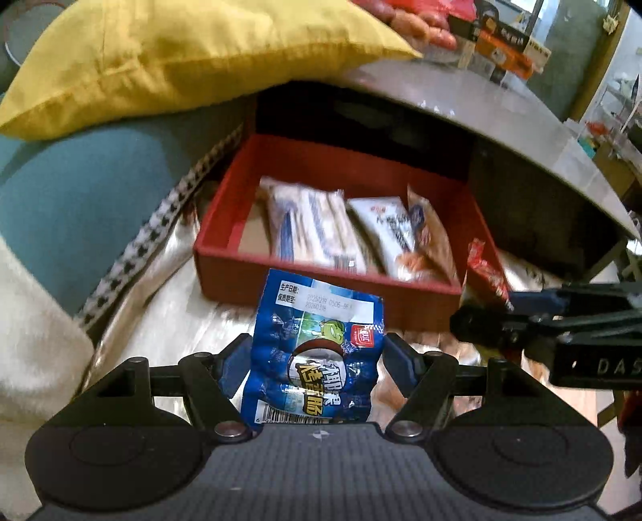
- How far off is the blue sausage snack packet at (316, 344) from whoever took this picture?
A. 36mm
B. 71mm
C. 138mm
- C. 138mm
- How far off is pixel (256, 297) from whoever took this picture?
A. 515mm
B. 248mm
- B. 248mm
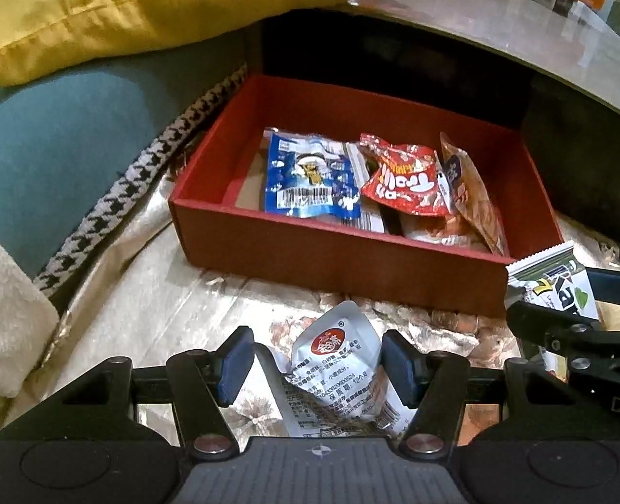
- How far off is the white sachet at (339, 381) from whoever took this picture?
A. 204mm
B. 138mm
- B. 138mm
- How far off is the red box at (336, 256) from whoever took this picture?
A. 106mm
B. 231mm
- B. 231mm
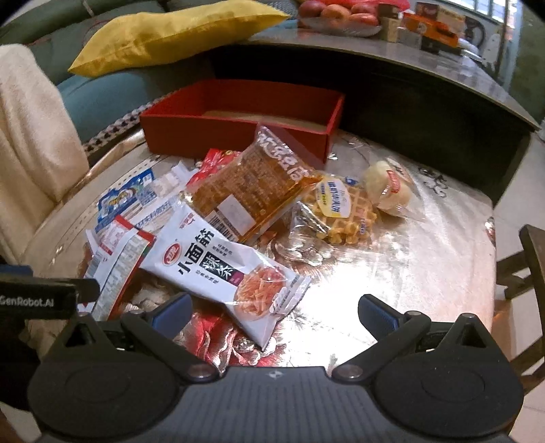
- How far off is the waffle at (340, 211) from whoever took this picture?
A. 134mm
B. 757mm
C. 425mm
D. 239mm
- D. 239mm
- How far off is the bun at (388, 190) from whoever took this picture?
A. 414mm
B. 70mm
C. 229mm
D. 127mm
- C. 229mm
